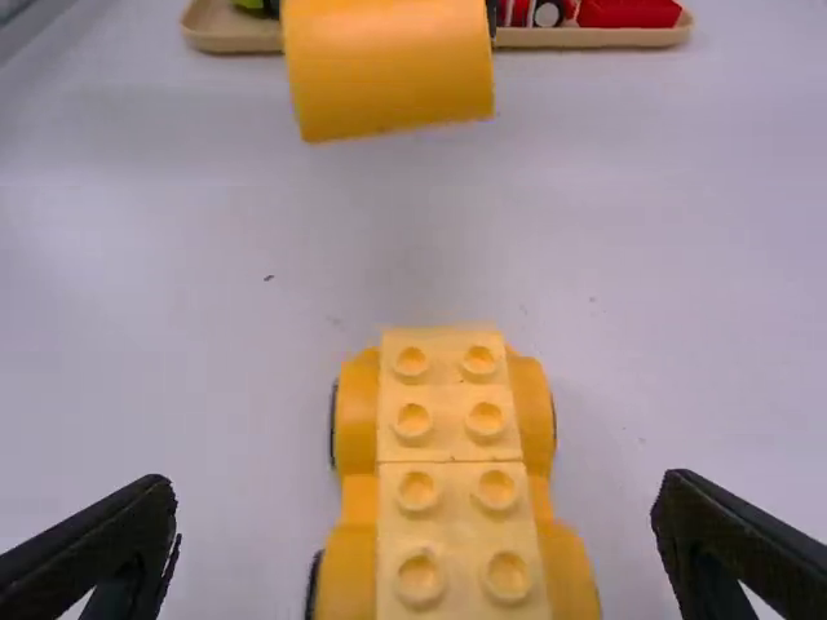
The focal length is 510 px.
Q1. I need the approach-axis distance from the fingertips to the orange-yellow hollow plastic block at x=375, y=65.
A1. 1.6 cm more.

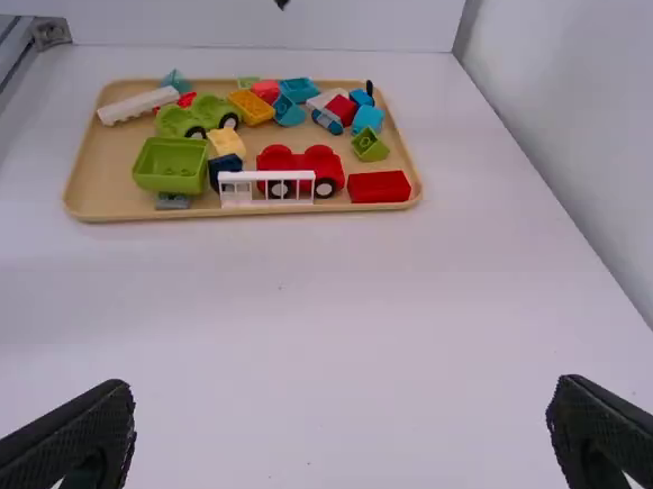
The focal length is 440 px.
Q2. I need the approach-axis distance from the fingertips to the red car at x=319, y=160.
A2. 41.1 cm more.

